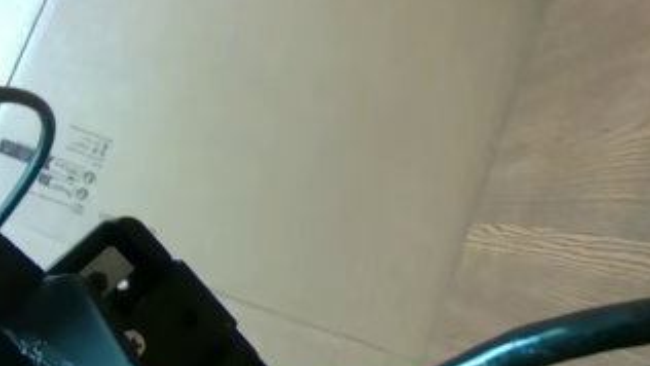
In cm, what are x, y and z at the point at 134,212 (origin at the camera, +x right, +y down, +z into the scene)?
(-25.6, 4.3, 95.2)

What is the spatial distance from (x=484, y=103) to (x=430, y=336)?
364 mm

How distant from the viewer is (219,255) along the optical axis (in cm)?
96.5

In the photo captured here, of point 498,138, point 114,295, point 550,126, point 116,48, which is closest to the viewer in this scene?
point 114,295

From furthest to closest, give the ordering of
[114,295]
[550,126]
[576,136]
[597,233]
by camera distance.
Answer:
[550,126] → [576,136] → [597,233] → [114,295]

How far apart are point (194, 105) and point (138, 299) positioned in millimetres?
795

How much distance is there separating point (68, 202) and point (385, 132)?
0.447 meters

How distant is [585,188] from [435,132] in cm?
34.1

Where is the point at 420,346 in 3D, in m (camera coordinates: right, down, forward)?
(0.146, 0.248, 0.993)

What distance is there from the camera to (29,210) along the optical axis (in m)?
0.934

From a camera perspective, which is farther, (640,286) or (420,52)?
(420,52)

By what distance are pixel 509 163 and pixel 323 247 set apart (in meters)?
0.294

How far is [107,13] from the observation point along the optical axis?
3.137ft

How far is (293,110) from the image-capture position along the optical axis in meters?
0.984

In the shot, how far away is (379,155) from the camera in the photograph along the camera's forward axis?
3.272 ft

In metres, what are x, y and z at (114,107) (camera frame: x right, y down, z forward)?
(-0.280, -0.100, 0.952)

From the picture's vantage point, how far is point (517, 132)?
3.130ft

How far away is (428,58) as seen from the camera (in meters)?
1.010

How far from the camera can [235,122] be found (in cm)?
97.2

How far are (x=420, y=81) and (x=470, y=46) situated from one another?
0.315ft

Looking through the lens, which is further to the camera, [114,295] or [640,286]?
[640,286]

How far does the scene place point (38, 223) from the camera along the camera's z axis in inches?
36.80

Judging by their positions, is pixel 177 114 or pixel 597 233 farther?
pixel 177 114
